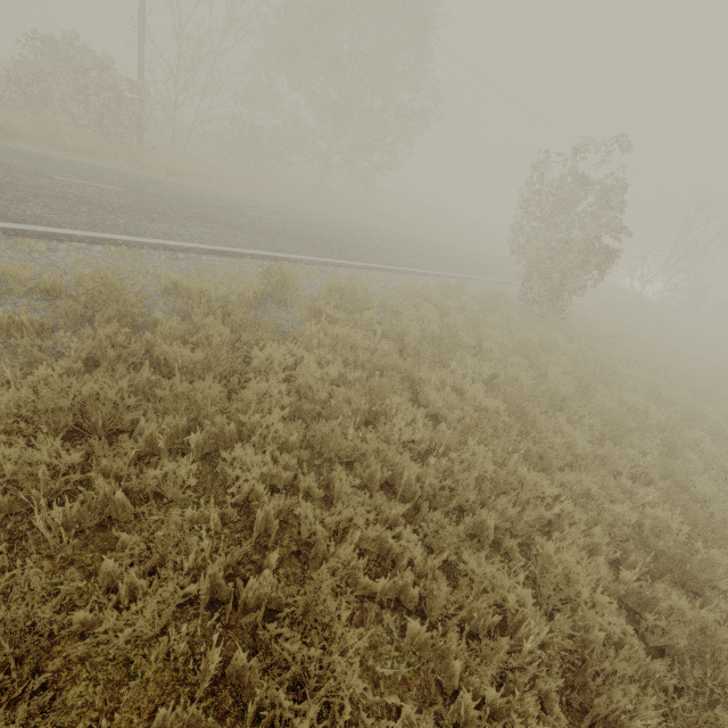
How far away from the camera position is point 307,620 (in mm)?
2752

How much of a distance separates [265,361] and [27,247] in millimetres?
4587

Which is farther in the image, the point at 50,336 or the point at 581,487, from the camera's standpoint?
the point at 581,487

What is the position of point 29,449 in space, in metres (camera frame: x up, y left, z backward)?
(-0.62, 2.43, -2.64)

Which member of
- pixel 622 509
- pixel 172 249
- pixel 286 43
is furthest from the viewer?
pixel 286 43

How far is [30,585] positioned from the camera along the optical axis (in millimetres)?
2482

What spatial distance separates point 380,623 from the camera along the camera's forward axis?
299cm

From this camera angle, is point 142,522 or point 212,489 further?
point 212,489

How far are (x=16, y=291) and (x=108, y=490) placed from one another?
3.77 meters

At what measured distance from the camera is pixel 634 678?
302 cm

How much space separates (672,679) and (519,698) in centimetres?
158

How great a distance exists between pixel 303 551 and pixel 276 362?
93.8 inches

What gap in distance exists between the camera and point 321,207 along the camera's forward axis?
20.5 metres

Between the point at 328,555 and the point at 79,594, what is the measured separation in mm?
1753

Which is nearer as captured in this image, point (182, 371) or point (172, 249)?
point (182, 371)

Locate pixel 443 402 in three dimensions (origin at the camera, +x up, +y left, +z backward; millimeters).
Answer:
(-624, -1295, -5961)

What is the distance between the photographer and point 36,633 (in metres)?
2.29

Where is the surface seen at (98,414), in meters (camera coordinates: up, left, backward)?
(-0.50, 2.65, -3.62)

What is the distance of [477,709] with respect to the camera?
2.70 meters

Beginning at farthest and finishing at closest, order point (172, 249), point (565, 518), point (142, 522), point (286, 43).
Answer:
point (286, 43), point (172, 249), point (565, 518), point (142, 522)

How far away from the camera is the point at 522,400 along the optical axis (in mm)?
6316

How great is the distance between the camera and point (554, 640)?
9.87 feet

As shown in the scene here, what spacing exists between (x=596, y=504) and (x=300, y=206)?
1839 centimetres
